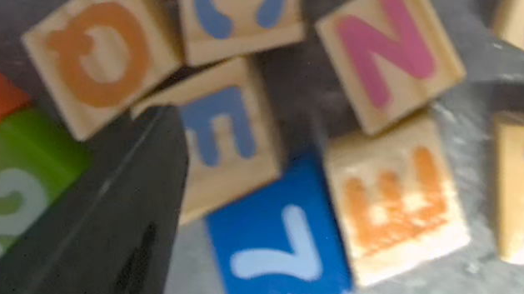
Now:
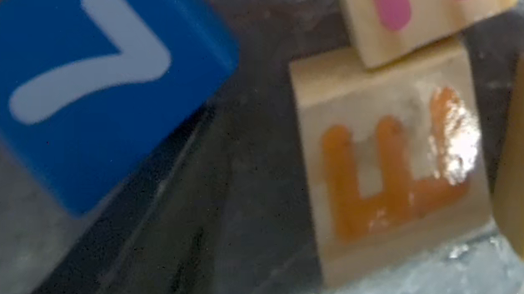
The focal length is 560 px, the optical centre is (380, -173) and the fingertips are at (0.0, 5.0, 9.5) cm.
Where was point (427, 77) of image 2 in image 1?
[410, 138]
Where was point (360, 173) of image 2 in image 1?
[371, 208]
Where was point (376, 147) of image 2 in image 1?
[380, 190]
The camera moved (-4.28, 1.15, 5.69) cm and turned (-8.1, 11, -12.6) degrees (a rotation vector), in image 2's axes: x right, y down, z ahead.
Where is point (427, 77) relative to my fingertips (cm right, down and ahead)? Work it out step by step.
In image 1: (410, 138)
Lens distortion: small
Corrected for the turn = (410, 138) rotated by (8.1, -11, 12.6) degrees = (247, 34)
Shift in x = 247 - 427 = -180 px
Pixels from centre = 247 - 380 = -133 px
Depth = (focal length · move right - pixels from centre · move ahead) / shift = (560 · (-4.28) - (-133) · 5.69) / (-180) = (-2396.8 - (-756.77)) / (-180) = -1640.03 / (-180) = 9.1 cm
Right of the camera ≈ 0.8 cm
Down from the camera ≈ 3.8 cm
Offset = (right, down, depth) - fingertips = (0.8, 3.8, 9.1) - (0.0, 5.0, 9.5) = (0.8, -1.2, -0.4) cm
Would the fingertips close on that exact spot? maybe
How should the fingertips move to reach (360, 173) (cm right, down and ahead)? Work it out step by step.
In image 1: (371, 208)
Lens distortion: small
Corrected for the turn = (371, 208) rotated by (8.1, -11, 12.6) degrees = (196, 91)
Shift in x = 196 - 360 = -164 px
Pixels from centre = 196 - 380 = -184 px
Depth = (focal length · move right - pixels from centre · move ahead) / shift = (560 · (-4.28) - (-184) · 5.69) / (-164) = (-2396.8 - (-1046.96)) / (-164) = -1349.84 / (-164) = 8.2 cm
Right of the camera ≈ -0.3 cm
Down from the camera ≈ 4.8 cm
Offset = (right, down, depth) - fingertips = (-0.3, 4.8, 8.2) - (0.0, 5.0, 9.5) = (-0.3, -0.2, -1.3) cm
Would the fingertips close on that exact spot? yes
